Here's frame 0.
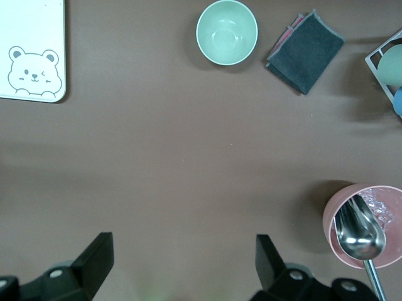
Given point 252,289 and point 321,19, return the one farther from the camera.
point 252,289
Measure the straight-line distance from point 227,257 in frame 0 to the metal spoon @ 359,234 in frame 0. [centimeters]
31.1 cm
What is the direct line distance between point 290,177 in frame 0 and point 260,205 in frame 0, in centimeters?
10.0 cm
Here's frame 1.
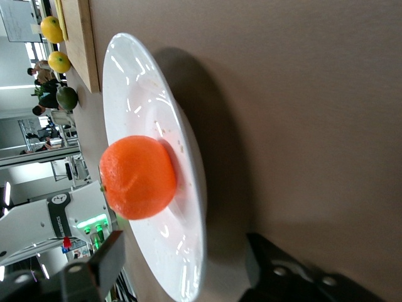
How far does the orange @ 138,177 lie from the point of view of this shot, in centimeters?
18.2 cm
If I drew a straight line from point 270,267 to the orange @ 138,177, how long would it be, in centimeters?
11.2 cm
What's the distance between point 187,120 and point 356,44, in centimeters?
10.9 cm
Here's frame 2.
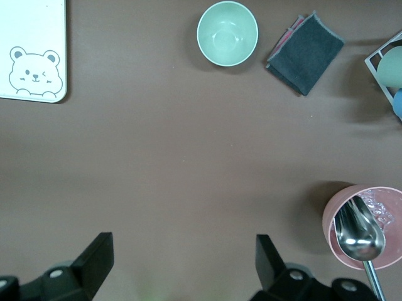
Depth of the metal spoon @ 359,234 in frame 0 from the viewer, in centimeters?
53.5 cm
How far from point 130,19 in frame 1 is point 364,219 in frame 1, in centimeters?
26.0 cm
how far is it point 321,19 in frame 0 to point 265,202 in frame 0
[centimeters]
42.1 cm
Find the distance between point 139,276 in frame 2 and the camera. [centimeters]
62.6 cm
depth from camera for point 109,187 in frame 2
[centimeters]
58.0 cm
